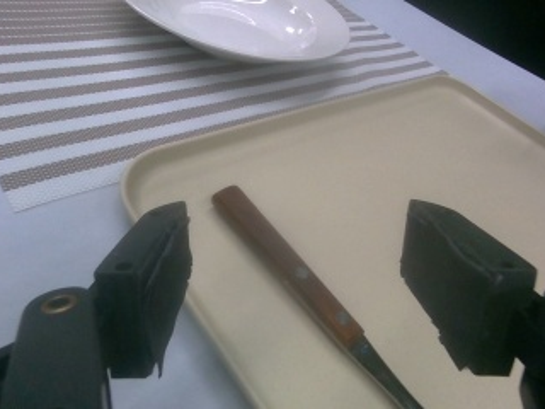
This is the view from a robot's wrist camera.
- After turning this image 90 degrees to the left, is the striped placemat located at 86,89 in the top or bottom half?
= bottom
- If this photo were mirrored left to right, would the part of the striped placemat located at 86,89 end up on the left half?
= no
